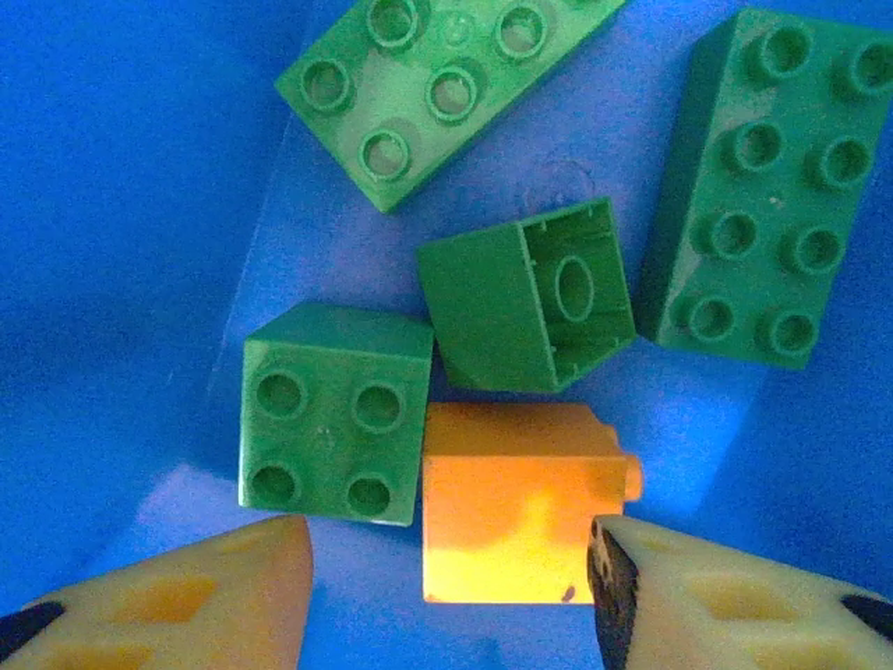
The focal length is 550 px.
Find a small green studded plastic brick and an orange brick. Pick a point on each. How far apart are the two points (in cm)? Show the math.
Small green studded plastic brick: at (786, 101), depth ≈ 10.0 cm
Orange brick: at (516, 475), depth ≈ 10.0 cm
Gap across the image ≈ 8.5 cm
Depth gap = 10.0 − 10.0 = 0.0 cm
Straight-line distance = √(gap across the image² + depth gap²) = √(8.5² + 0.0²) = 8.5 cm
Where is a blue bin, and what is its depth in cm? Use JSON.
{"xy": [175, 210], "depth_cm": 9.9}
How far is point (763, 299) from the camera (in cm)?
10.8
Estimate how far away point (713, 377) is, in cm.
13.3
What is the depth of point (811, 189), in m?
0.103
